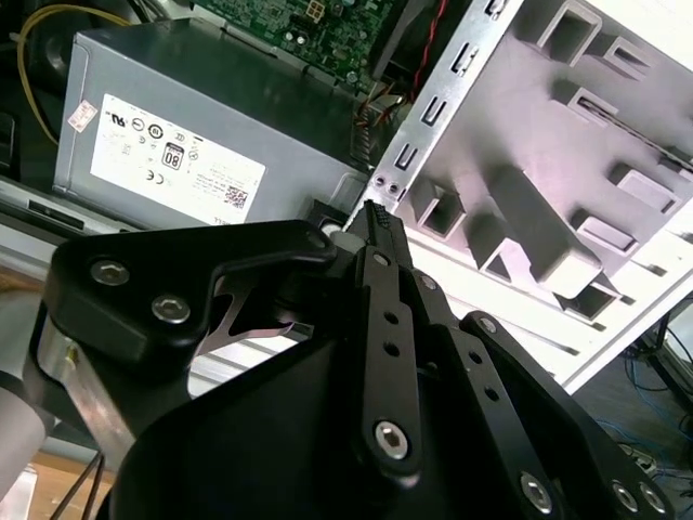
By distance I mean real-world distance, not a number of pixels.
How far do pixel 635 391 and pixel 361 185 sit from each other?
187.2 centimetres

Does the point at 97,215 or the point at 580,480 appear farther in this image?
the point at 97,215

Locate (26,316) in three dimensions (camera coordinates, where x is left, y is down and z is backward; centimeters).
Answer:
(32.6, 6.2, -43.4)

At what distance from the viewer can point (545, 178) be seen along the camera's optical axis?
0.357m

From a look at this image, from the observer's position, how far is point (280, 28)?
29.9cm

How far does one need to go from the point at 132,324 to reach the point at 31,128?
288 millimetres

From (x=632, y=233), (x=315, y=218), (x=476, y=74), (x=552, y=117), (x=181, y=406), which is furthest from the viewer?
(x=632, y=233)

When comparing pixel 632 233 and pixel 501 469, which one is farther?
pixel 632 233

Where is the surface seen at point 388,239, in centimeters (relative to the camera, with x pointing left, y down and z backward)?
(-1.4, -0.5, -14.1)

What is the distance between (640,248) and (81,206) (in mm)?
440

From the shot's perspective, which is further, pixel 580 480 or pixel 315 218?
pixel 315 218

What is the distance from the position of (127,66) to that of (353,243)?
13.2 centimetres

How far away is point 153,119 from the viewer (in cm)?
19.4

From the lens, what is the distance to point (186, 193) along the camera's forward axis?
0.697 ft

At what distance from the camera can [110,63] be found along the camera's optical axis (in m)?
0.182

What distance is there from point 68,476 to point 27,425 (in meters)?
0.583

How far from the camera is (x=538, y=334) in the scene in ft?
1.498

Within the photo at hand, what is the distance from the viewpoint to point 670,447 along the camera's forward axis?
71.27 inches

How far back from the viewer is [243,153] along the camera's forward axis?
20.1 cm

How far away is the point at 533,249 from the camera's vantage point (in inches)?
10.62

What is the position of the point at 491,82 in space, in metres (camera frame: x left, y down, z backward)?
(-0.110, -0.131, -0.321)

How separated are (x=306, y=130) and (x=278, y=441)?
174mm

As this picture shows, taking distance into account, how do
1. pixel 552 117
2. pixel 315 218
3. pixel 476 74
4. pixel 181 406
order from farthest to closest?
pixel 552 117
pixel 315 218
pixel 476 74
pixel 181 406
